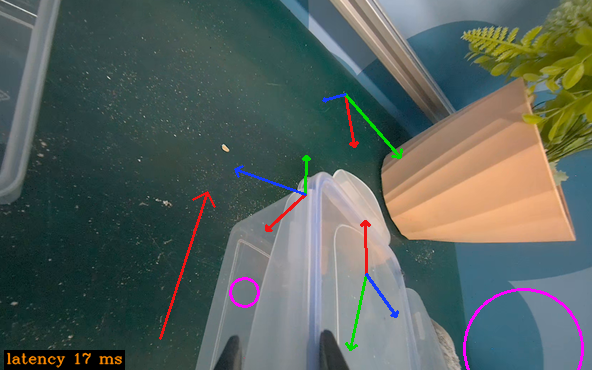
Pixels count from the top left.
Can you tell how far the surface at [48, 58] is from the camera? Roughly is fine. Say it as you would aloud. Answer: Fourteen centimetres
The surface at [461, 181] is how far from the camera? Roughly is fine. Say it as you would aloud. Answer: Thirty-one centimetres
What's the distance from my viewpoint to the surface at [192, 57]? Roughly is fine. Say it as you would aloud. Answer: Twenty-one centimetres
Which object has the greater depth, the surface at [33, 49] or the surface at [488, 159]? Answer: The surface at [488, 159]
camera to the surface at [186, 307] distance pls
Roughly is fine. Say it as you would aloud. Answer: Fifteen centimetres
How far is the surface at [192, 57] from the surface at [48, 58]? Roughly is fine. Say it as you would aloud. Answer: Ten centimetres
